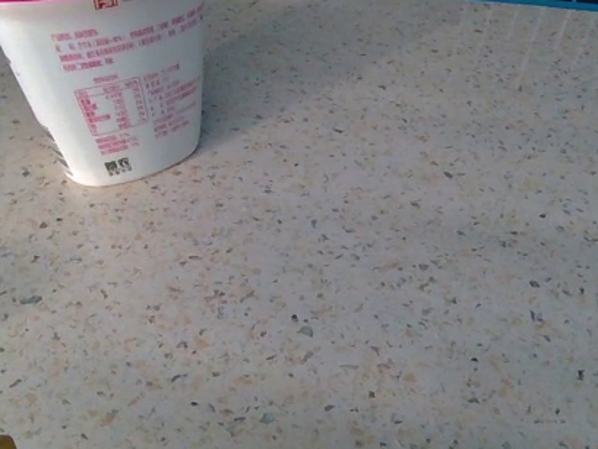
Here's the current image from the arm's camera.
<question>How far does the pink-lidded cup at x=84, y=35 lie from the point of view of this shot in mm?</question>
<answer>Approximately 191 millimeters</answer>
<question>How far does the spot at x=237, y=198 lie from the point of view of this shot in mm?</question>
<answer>Approximately 249 millimeters</answer>
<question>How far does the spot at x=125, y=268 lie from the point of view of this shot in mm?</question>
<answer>Approximately 220 millimeters</answer>
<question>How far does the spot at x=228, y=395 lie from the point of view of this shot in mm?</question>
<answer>Approximately 183 millimeters</answer>
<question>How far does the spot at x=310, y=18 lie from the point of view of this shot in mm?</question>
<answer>Approximately 365 millimeters</answer>
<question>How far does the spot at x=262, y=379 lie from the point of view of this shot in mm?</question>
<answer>Approximately 188 millimeters</answer>
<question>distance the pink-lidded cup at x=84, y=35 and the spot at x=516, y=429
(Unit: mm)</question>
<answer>Approximately 189 millimeters</answer>
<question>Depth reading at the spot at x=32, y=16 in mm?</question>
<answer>Approximately 181 millimeters</answer>
